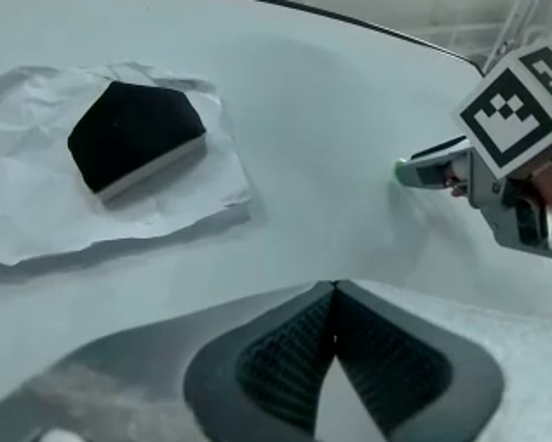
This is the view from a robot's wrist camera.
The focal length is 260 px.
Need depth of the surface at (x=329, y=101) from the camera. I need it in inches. 12.3 inches
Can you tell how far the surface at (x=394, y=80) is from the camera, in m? 0.369 metres
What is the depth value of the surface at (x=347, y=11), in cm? 198.8 centimetres
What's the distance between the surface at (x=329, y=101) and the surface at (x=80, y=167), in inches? 11.2 inches
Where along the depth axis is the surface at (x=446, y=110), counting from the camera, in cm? 38.0 centimetres
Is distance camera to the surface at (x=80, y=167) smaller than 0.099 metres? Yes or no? no
